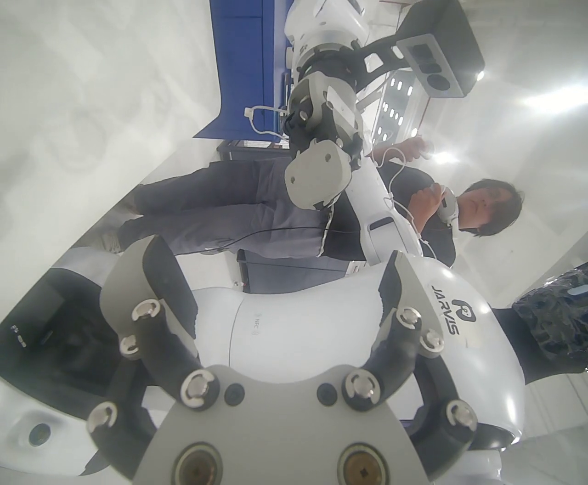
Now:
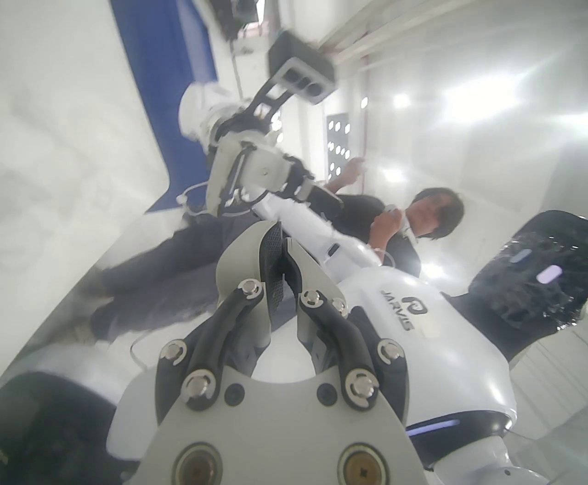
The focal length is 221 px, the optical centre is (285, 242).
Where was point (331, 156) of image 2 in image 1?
[383, 118]
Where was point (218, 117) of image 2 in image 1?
[323, 41]
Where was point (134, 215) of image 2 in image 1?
[185, 138]
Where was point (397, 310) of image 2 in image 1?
[445, 311]
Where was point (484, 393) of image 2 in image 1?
[500, 410]
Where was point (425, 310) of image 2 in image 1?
[474, 318]
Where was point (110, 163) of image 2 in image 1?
[170, 71]
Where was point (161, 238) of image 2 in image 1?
[195, 166]
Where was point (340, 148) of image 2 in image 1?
[393, 111]
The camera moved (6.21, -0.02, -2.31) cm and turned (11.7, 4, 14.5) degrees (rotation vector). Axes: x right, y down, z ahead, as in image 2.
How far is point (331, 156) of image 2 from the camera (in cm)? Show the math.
Same point in image 1: (383, 118)
Lens distortion: small
With the camera's turn undone = (383, 118) rotated by (-11.7, -4, -14.5) degrees = (332, 158)
Shift in y = 158 - 156 = 2 px, too small to triangulate
Estimated depth ~ 693.9 cm
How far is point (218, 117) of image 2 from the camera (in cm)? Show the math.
Same point in image 1: (323, 41)
Lens distortion: too large to triangulate
Estimated depth ~ 26.2 cm
